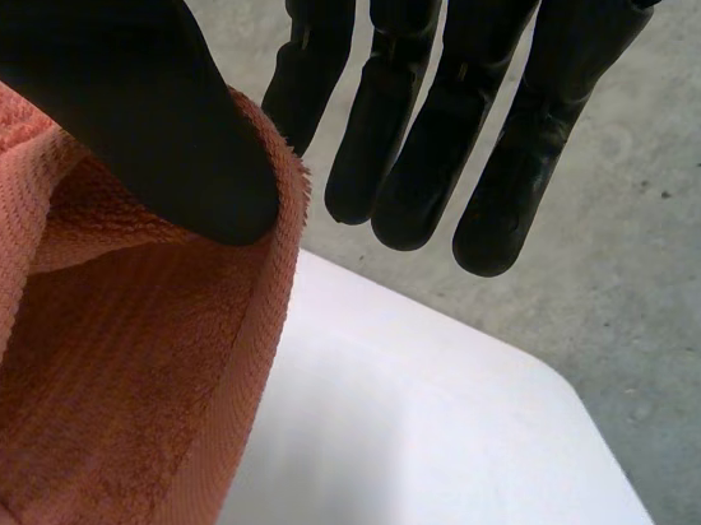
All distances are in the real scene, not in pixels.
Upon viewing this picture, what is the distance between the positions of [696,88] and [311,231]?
39.6cm

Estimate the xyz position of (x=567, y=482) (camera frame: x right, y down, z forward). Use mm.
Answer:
(149, 151, 349)

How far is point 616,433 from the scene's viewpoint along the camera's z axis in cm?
58.3

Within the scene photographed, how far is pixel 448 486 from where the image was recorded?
0.290 m

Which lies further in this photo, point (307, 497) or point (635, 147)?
point (635, 147)

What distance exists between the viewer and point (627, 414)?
0.575 meters

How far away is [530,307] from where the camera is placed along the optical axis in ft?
1.819

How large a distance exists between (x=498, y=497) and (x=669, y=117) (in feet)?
1.303

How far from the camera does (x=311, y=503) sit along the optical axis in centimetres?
23.6

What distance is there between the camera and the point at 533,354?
22.38 inches

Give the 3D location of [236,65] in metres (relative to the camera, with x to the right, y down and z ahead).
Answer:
(-0.119, -0.206, 0.518)

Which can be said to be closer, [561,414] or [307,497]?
[307,497]

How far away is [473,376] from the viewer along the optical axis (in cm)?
44.6

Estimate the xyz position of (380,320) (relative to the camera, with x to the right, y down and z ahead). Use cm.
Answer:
(2.8, 5.5, 47.8)

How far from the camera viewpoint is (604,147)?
500mm

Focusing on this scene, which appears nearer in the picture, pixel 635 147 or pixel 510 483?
pixel 510 483

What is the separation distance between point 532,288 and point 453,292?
83 millimetres

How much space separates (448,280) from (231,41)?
0.342 m

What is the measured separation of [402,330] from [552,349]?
7.81 inches

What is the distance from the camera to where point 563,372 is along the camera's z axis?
0.570 meters

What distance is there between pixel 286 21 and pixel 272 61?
42 millimetres
